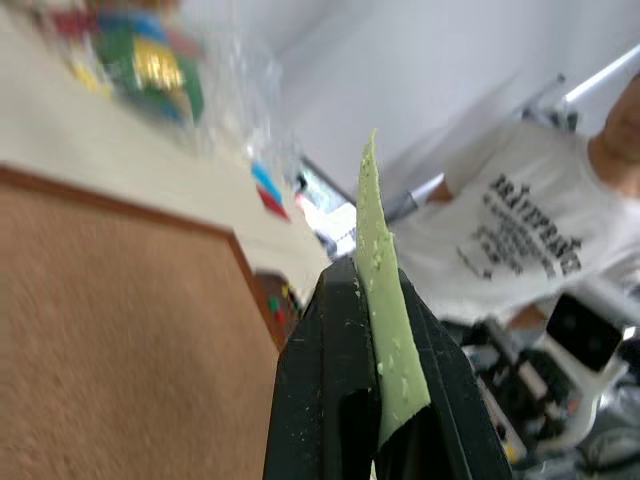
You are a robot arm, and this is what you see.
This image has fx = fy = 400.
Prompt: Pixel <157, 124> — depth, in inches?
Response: 17.2

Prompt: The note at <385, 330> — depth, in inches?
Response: 2.6

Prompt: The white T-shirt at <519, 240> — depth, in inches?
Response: 33.0

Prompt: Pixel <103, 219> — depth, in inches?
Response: 10.7

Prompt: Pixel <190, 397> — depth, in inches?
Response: 9.9

